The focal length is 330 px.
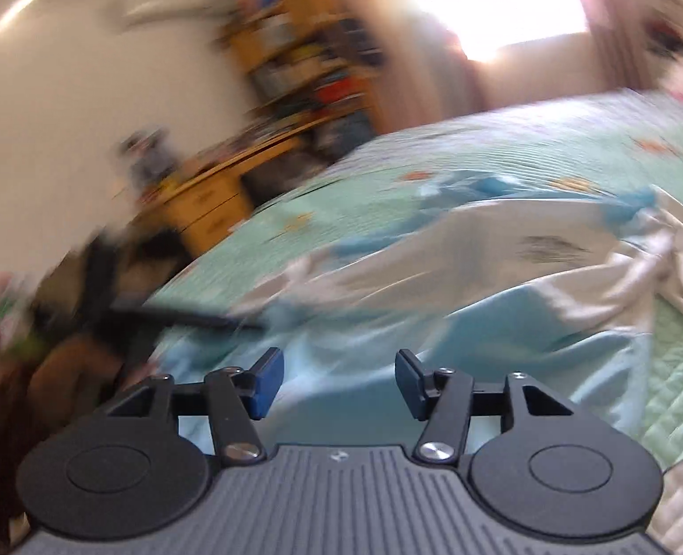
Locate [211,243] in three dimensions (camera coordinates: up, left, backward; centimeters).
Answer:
(16.4, 63.1, -152.6)

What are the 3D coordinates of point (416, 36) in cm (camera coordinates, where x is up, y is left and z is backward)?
(167.8, -52.1, -181.9)

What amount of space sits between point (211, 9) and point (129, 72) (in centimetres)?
101.8

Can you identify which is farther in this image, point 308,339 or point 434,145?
point 434,145

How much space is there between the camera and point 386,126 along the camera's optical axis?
2158 millimetres

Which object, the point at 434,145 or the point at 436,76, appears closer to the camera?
the point at 434,145

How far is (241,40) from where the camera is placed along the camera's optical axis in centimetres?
211.7

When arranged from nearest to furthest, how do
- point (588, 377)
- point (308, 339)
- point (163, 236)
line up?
point (588, 377)
point (308, 339)
point (163, 236)

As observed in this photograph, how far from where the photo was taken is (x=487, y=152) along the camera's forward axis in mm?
711

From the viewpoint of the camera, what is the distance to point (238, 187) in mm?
1660

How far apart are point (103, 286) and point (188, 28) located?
9.086ft

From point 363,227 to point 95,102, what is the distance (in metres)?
2.031

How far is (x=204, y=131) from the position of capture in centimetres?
205.4

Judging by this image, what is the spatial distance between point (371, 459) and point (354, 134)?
2.448m

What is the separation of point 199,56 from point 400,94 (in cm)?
158.1

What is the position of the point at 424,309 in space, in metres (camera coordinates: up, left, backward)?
(-0.029, -0.076, -0.294)

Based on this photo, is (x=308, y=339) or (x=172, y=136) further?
(x=172, y=136)

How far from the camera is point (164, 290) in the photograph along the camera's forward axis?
732 millimetres

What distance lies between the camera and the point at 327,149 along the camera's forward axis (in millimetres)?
2368

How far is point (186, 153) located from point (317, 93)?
1032 mm

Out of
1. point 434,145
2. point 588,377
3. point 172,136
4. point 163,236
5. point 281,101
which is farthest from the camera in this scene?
point 281,101

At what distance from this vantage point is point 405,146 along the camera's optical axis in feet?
3.785

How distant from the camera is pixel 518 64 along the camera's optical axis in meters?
1.671
